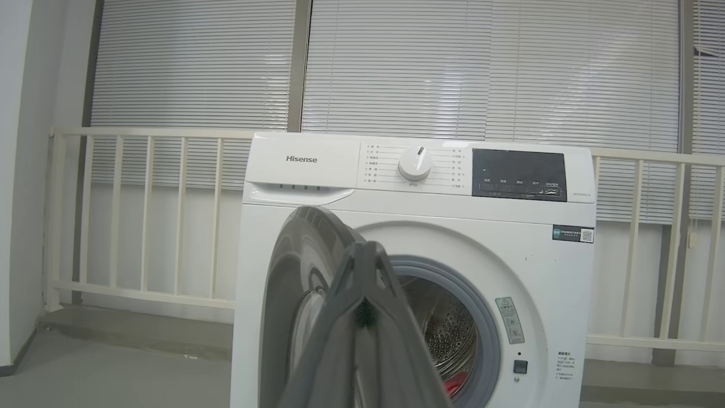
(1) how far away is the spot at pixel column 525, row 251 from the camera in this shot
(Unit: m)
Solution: about 0.482 m
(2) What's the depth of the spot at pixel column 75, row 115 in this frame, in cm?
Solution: about 153.0 cm
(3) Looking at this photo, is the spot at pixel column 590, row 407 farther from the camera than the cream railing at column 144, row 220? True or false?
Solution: false
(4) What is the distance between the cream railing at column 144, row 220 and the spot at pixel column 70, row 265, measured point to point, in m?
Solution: about 0.480 m
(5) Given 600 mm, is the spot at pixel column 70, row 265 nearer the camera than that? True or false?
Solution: false
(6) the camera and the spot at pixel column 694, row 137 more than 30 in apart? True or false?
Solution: true
